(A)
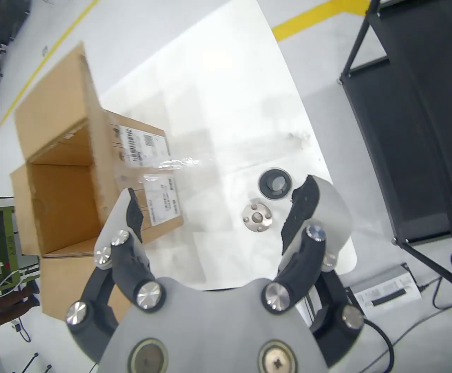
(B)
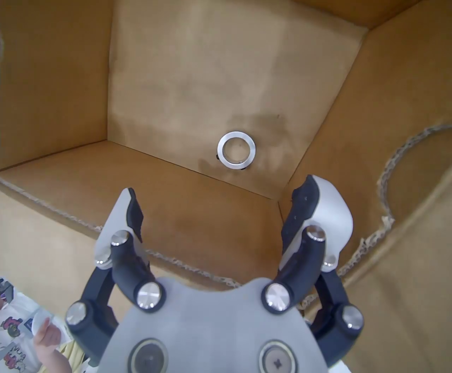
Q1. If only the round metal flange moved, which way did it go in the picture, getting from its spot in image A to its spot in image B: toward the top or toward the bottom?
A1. toward the top

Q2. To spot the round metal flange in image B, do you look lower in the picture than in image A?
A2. no

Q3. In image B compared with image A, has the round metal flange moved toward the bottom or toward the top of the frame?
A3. toward the top

